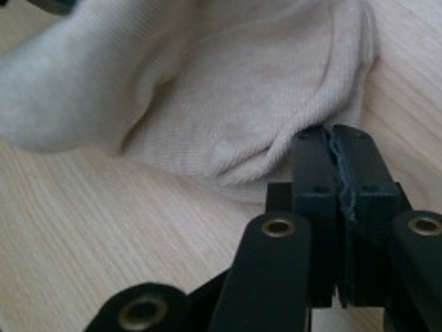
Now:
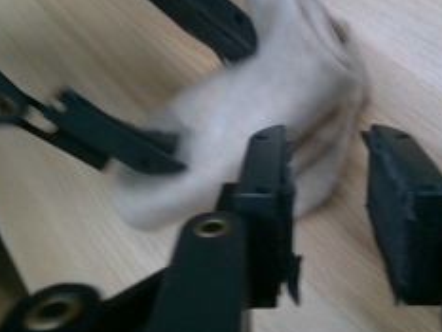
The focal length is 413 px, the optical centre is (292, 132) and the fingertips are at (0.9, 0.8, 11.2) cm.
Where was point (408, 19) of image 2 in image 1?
out of view
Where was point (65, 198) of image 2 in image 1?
[10, 153]
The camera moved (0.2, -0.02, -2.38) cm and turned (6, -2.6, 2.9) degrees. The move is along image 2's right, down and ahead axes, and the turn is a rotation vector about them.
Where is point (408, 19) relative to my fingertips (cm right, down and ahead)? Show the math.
In image 1: out of view, so can't triangulate
Estimated depth: about 14.9 cm
Right of the camera = (x - centre x) * depth / focal length = (408 - 292) * 14.9 / 413 = 4.2 cm
Down from the camera = (y - centre y) * depth / focal length = (19 - 132) * 14.9 / 413 = -4.1 cm
Offset = (right, down, depth) - fingertips = (4.2, -4.1, 14.9) - (0.9, 0.8, 11.2) = (3.3, -4.9, 3.7) cm
Between the fingers? no
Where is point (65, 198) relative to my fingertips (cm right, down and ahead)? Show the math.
In image 1: (10, 153)
Lens distortion: small
Corrected for the turn = (10, 153) rotated by (-6, 2.6, -2.9) degrees = (36, 209)
Parallax in x = 36 - 65 = -29 px
Pixels from centre = 36 - 292 = -256 px
Depth = (focal length * move right - pixels from centre * move ahead) / parallax = (413 * 0.2 - (-256) * (-2.38)) / (-29) = (82.6 - 609.28) / (-29) = -526.68 / (-29) = 18.2 cm
Right of the camera = (x - centre x) * depth / focal length = (65 - 292) * 18.2 / 413 = -10.0 cm
Down from the camera = (y - centre y) * depth / focal length = (198 - 132) * 18.2 / 413 = 2.9 cm
Offset = (right, down, depth) - fingertips = (-10.0, 2.9, 18.2) - (0.9, 0.8, 11.2) = (-10.9, 2.1, 7.0) cm
Between the fingers? no
